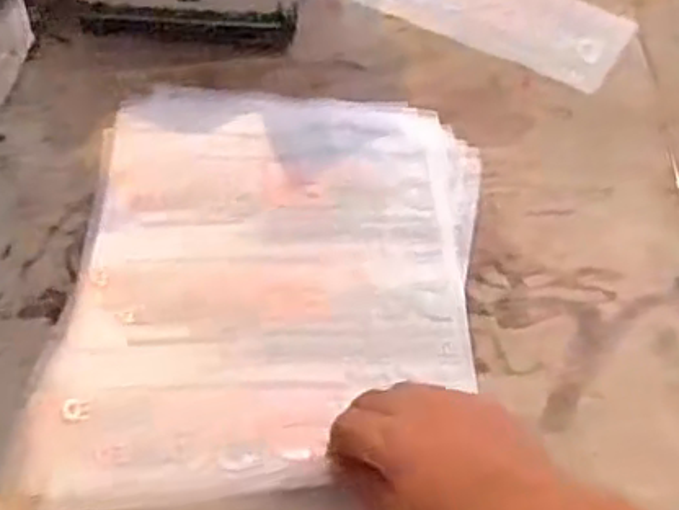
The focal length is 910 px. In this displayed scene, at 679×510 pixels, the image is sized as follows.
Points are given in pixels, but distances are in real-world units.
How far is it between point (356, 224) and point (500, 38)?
27.7 centimetres

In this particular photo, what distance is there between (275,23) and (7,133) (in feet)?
0.780

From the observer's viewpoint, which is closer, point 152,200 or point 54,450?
point 54,450

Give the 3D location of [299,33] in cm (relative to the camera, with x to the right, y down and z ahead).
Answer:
(-3.6, -19.7, 80.2)

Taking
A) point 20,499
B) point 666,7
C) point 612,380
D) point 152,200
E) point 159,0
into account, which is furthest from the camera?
point 666,7

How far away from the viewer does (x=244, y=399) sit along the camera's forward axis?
0.563 meters

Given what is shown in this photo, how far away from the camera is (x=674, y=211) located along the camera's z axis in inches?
27.21

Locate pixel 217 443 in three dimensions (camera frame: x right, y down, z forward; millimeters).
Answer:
(-72, 112, 546)

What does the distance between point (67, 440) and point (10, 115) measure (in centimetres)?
30.7

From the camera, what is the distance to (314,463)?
20.91 inches

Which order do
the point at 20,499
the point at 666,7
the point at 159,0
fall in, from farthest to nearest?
the point at 666,7 > the point at 159,0 > the point at 20,499

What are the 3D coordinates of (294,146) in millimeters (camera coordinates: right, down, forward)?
(-35, -84, 699)

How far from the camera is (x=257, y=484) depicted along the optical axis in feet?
1.740

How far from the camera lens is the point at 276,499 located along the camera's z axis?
0.525 m

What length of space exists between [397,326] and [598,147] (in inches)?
10.32

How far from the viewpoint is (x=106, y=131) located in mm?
716

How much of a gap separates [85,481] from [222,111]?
0.319 m

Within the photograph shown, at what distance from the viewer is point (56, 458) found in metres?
0.538

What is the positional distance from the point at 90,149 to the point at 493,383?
1.167 ft

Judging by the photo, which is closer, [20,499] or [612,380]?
[20,499]

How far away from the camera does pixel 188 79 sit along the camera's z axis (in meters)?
0.769

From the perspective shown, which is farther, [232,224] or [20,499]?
[232,224]

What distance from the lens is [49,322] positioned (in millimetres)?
609
